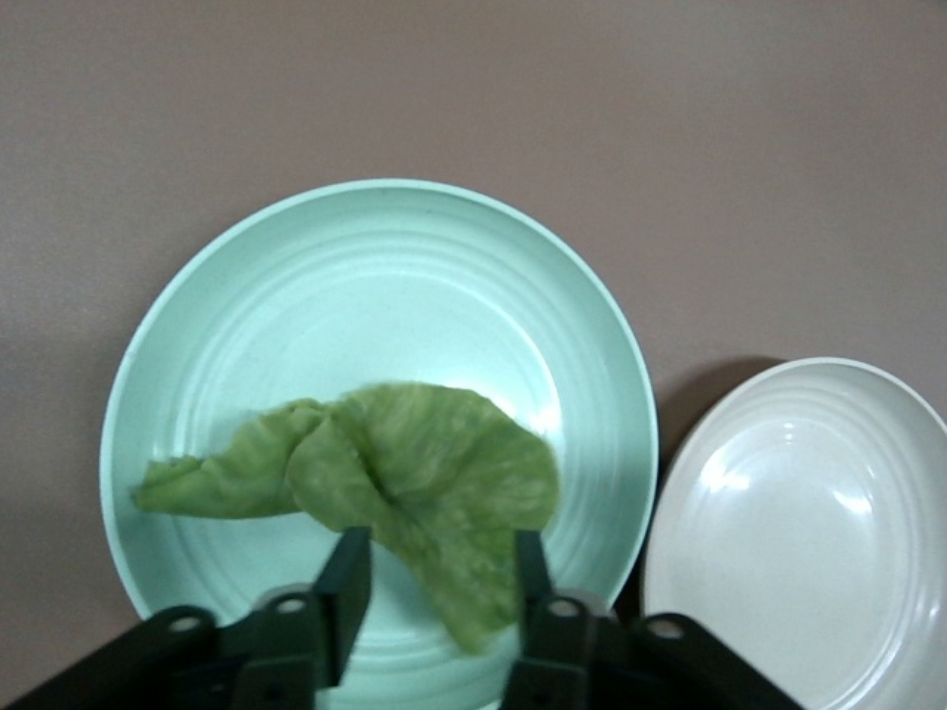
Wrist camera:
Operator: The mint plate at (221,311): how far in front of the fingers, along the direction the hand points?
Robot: about 1.8 inches
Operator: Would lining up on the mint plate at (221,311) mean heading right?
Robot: no
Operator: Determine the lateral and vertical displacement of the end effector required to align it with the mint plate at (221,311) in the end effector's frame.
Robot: 3.2 inches left, then 3.0 inches up
